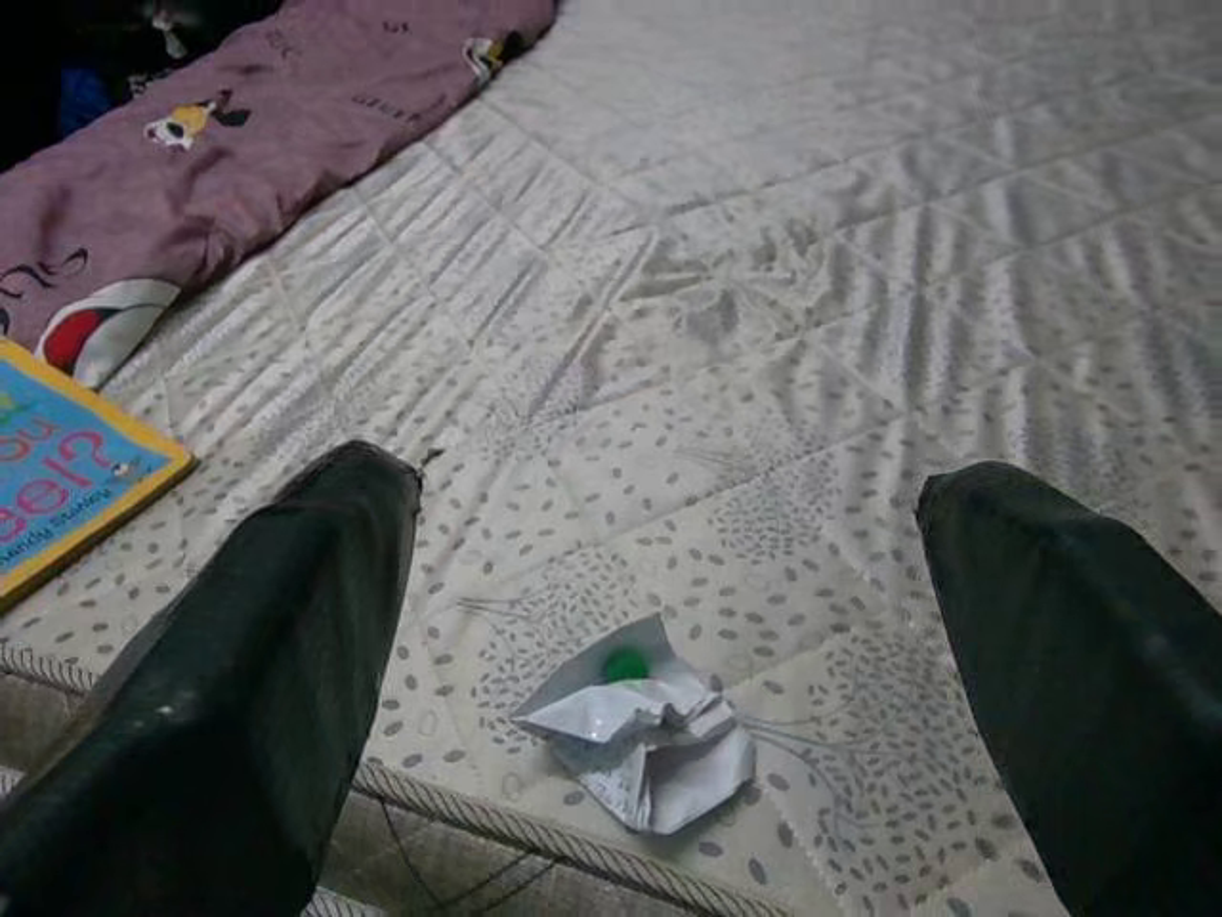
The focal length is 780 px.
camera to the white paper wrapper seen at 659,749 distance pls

292 millimetres from the camera.

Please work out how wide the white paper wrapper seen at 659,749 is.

75 millimetres or so.

